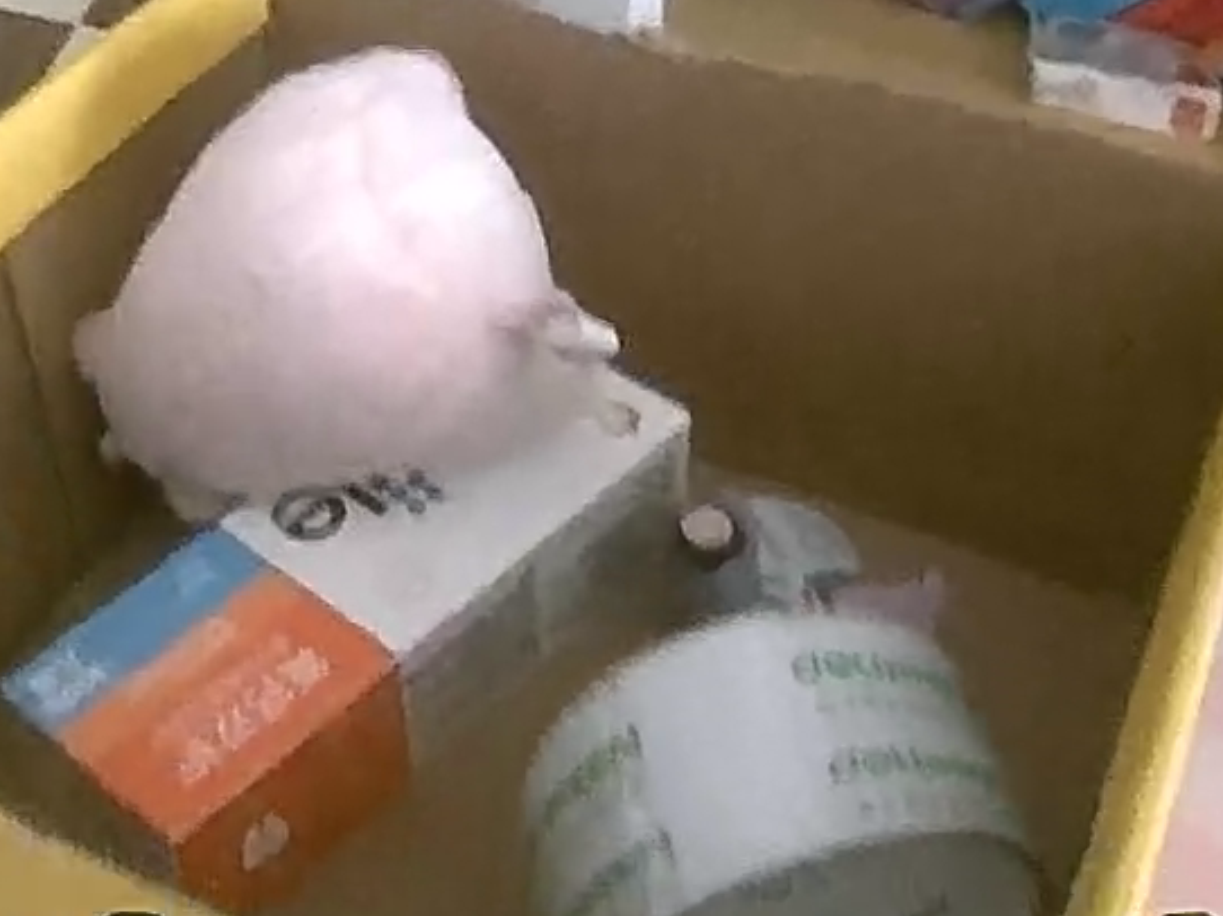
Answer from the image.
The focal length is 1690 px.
To shove the pink plush toy toward the middle of the image, which side of it do you press on, right or left?
left
If this photo were placed immediately to the left of another photo, would the pink plush toy be closer to the join than to this photo's outer edge?
no
